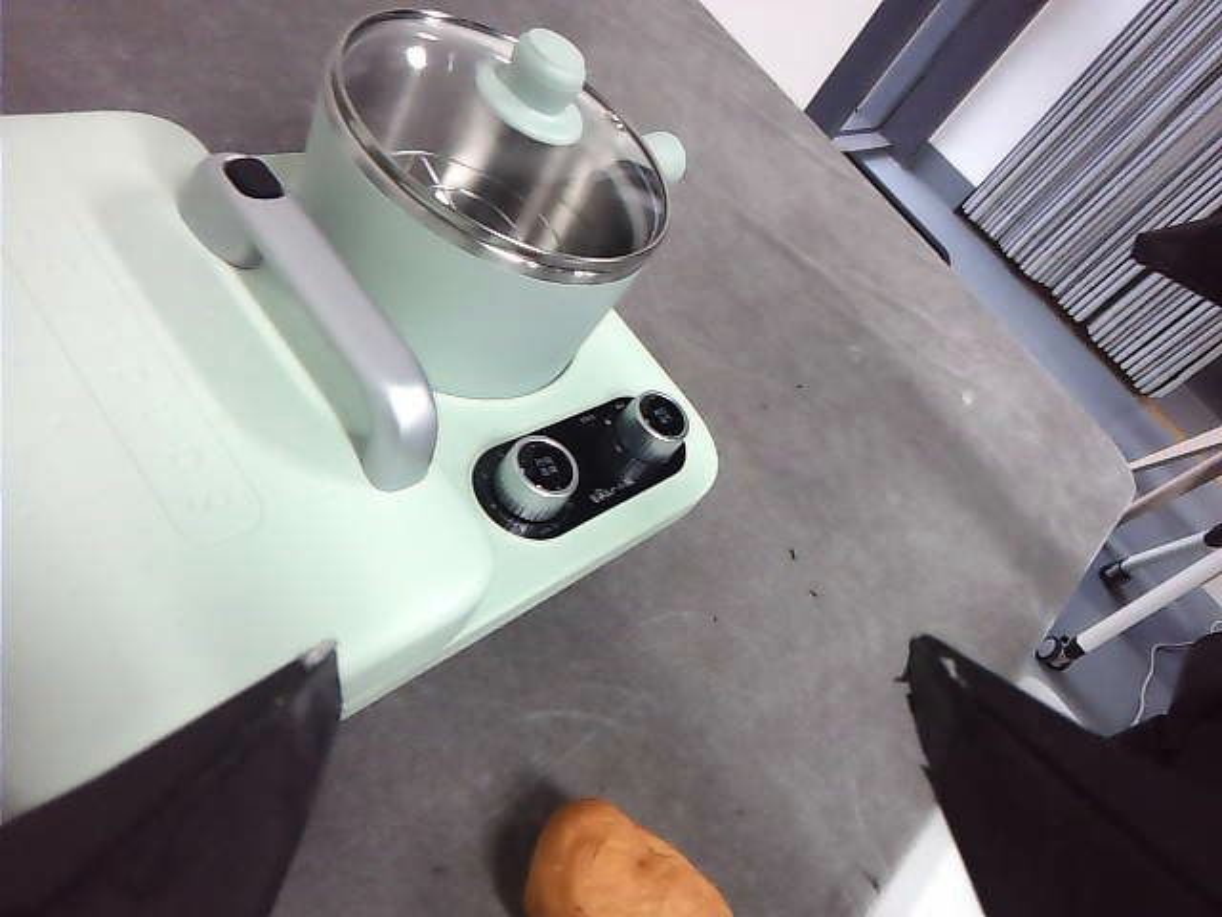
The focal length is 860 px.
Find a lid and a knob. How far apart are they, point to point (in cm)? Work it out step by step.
Lid: pixel (443, 94), depth ≈ 42.8 cm
Knob: pixel (537, 472), depth ≈ 37.1 cm
Offset across the image ≈ 19.2 cm
Depth offset = 42.8 - 37.1 = 5.7 cm
Straight-line distance = √(offset across the image² + depth offset²) = √(19.2² + 5.7²) = 20.0 cm
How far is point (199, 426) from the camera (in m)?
0.289
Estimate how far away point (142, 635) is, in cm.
24.5
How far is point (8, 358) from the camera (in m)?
0.271
